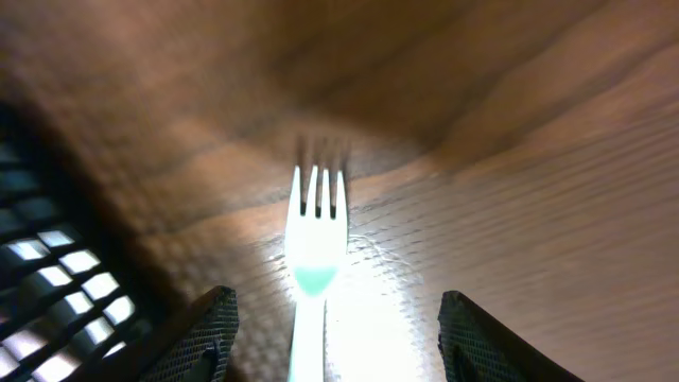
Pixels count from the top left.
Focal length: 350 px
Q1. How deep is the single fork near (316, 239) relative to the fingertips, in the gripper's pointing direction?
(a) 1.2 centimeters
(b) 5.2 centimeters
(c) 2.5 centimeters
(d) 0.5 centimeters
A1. (b)

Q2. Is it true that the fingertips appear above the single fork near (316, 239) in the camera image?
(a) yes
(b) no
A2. (b)

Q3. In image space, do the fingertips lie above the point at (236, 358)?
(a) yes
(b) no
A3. (a)

